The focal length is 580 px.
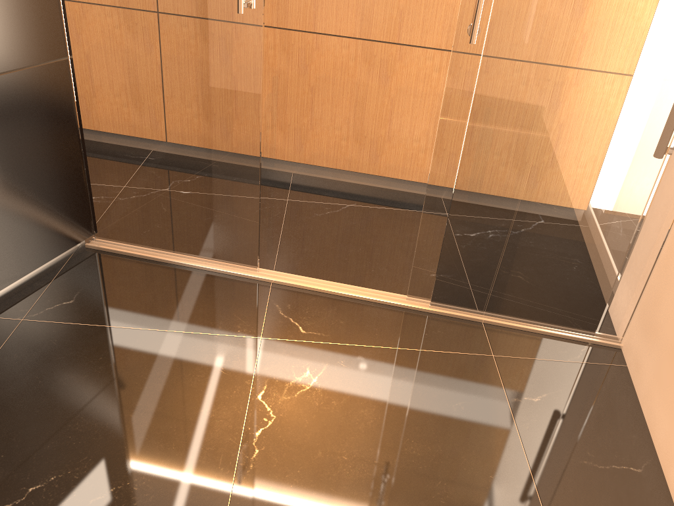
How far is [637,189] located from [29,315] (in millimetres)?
2536

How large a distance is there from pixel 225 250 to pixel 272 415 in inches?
39.2

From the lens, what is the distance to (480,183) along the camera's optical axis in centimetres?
239

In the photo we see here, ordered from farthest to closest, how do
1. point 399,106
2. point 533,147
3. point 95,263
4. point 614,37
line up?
point 399,106 > point 95,263 > point 533,147 > point 614,37

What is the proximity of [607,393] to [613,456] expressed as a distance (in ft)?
1.11

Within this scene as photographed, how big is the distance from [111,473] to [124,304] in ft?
2.97

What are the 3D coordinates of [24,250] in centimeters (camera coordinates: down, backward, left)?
(-1, -258, 138)

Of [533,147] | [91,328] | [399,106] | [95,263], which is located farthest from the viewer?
[399,106]

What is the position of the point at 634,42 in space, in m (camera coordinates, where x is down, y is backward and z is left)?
(-0.73, -2.03, -1.03)

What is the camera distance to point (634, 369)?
8.06 feet

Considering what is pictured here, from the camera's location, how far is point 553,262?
250 cm

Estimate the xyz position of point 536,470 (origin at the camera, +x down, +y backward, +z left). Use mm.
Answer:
(750, -2011, -688)

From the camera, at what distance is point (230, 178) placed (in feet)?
8.68

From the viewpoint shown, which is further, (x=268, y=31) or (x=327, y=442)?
(x=268, y=31)

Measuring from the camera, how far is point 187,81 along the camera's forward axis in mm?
2457

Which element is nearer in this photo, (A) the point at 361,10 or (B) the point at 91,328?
(B) the point at 91,328

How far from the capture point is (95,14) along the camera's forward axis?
239 cm

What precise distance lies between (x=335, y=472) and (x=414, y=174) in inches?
88.7

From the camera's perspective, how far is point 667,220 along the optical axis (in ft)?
7.59

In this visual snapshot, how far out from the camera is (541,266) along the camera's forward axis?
2.52 meters

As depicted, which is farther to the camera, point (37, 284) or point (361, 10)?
point (361, 10)

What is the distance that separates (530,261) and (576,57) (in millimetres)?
852

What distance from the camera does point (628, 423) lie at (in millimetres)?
2239
